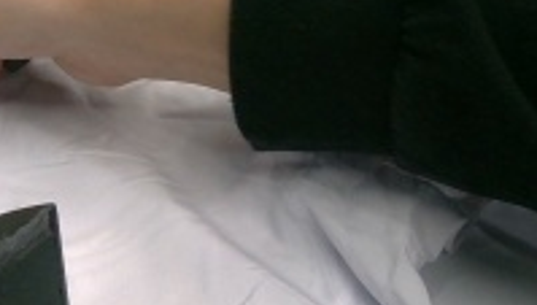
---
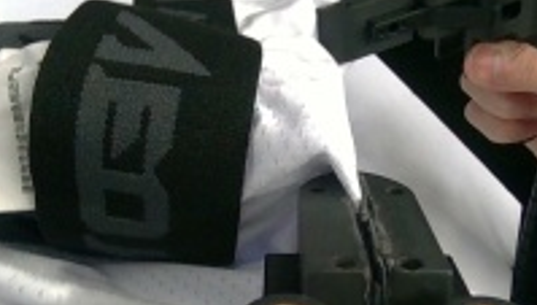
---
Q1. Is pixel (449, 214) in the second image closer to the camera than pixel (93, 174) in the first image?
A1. Nope.

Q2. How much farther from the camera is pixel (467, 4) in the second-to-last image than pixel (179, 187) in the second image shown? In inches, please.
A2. 3.1 inches.

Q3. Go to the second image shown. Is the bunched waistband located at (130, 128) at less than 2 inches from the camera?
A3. Nope.

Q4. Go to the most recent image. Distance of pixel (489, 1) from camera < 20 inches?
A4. Yep.

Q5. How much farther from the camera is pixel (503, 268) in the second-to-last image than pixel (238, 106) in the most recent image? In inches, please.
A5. 5.9 inches.

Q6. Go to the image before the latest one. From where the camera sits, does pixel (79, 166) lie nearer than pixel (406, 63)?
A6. Nope.

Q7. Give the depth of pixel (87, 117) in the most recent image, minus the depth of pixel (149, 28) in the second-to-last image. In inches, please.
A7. -4.1 inches.

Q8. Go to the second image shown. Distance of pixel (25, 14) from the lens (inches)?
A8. 9.3 inches.

